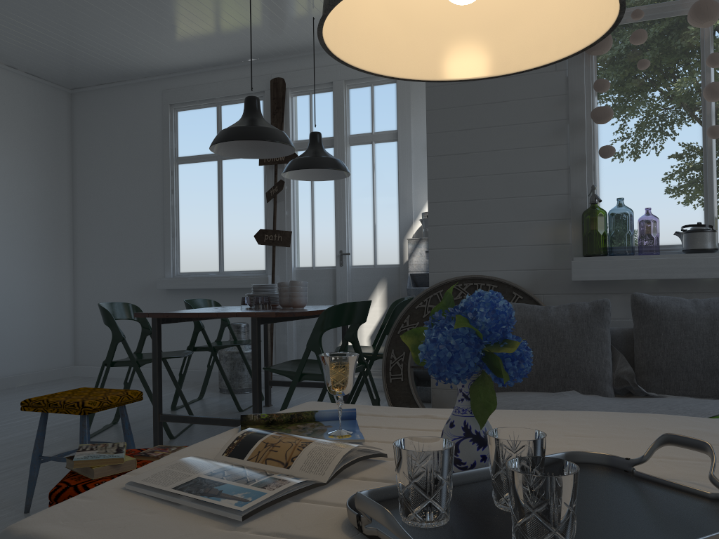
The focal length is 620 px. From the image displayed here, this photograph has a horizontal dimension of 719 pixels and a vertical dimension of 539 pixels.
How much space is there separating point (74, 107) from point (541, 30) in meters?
7.88

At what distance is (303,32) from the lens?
6.33 m

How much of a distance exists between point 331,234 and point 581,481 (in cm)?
581

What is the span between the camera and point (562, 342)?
307cm

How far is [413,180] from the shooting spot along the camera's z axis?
6.44m

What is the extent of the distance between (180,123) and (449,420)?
7.06 metres

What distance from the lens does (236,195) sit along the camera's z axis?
7.23 meters

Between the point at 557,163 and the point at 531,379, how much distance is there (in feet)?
4.53

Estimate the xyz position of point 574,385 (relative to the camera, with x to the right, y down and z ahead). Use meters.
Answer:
(1.03, 0.51, 3.00)

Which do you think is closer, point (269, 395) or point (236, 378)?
point (269, 395)

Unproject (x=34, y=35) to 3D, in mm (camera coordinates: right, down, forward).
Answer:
(-3278, -2478, 6284)

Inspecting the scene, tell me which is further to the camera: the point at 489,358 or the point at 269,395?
the point at 269,395

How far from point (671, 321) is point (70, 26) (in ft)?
19.5

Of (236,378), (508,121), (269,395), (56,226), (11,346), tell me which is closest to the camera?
(508,121)

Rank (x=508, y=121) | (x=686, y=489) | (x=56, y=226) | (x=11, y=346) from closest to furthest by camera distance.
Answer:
(x=686, y=489), (x=508, y=121), (x=11, y=346), (x=56, y=226)

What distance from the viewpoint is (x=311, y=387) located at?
5525 mm

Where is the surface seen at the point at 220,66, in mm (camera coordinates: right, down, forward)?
(-1615, -2486, 7212)

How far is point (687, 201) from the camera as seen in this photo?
3532mm

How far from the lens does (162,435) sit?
13.9 ft

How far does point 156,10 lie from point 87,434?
4.31 metres

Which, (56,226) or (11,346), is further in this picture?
(56,226)

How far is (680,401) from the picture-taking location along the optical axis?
2.72 m

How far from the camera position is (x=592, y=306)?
3.15m
